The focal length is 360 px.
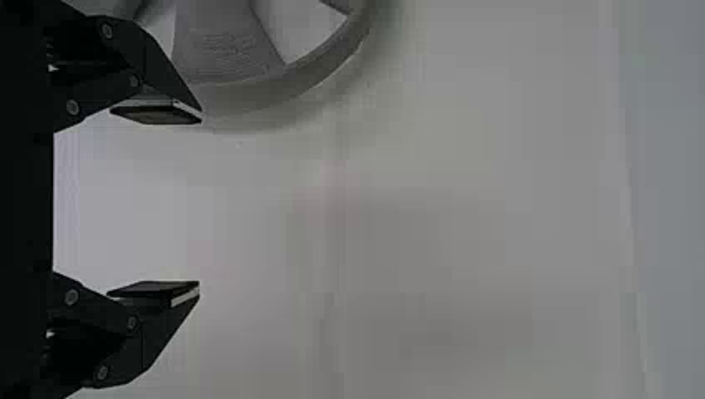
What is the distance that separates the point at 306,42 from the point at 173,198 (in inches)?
6.42

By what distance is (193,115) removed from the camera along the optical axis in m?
0.146

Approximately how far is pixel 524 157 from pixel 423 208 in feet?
0.356

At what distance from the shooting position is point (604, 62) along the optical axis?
34.7 cm

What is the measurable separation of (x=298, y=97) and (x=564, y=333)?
305 millimetres

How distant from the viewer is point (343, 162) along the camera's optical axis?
0.956 feet

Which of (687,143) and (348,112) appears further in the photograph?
(687,143)

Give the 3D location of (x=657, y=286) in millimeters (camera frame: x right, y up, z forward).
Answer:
(283, -79, 332)

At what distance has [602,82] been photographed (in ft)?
1.129

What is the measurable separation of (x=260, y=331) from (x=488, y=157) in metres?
0.236

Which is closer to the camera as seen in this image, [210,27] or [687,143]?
[210,27]

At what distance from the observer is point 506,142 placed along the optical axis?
319 mm

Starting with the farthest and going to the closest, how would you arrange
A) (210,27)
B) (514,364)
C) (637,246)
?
(637,246) > (514,364) > (210,27)

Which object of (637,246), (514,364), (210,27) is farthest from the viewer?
(637,246)

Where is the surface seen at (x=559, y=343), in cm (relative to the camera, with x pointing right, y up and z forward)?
(17.8, -12.2, 30.9)

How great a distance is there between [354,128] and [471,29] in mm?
148

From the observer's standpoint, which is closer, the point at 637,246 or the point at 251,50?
the point at 251,50

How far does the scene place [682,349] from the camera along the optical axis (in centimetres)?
32.9

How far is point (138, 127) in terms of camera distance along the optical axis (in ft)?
0.890

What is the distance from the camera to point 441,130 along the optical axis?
1.012 feet

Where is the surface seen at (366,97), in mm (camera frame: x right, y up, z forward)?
(10, 89, 301)

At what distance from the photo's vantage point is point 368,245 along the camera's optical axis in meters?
0.286

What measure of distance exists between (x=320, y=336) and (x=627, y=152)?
332mm
